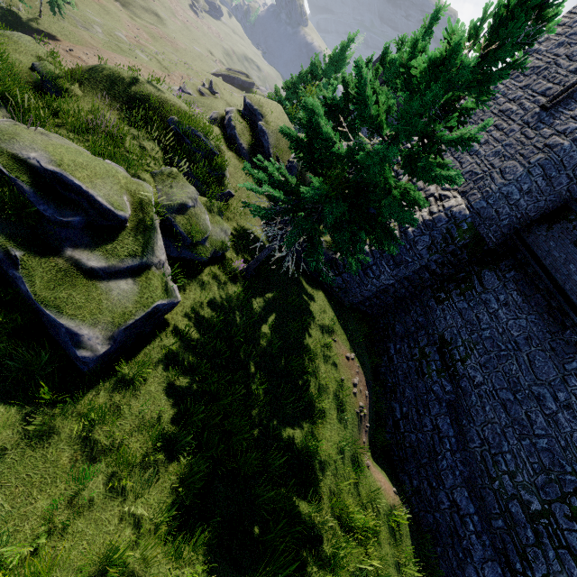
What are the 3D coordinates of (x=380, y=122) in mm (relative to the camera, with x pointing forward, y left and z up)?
(8117, -2575, 4680)

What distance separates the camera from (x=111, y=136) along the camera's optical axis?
10789 mm

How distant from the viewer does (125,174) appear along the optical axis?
888cm

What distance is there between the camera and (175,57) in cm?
6000

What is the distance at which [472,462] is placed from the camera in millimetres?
12992

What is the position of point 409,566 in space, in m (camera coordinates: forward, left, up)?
(10.03, -4.22, -9.67)

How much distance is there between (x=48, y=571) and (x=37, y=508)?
1.10 metres

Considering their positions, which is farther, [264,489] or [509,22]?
[264,489]

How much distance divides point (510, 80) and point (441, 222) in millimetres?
10258

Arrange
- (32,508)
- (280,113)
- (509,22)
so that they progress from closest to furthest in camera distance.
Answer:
(32,508), (509,22), (280,113)

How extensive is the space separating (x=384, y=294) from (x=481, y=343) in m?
5.65

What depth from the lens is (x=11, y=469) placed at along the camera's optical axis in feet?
18.3

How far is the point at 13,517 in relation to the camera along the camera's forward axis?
5184 mm

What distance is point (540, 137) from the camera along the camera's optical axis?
13430 millimetres

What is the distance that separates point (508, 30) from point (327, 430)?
11998 millimetres

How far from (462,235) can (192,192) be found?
42.9ft

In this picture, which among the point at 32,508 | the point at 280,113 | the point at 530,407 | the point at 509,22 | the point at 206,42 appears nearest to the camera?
the point at 32,508

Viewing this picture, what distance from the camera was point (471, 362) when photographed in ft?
48.1

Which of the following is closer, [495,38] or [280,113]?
[495,38]

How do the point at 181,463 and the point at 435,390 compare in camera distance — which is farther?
the point at 435,390

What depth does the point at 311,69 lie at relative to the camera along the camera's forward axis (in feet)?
94.4

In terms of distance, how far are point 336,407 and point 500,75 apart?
11.2 metres

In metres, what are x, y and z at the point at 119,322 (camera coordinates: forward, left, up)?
(7.36, 4.31, -0.86)
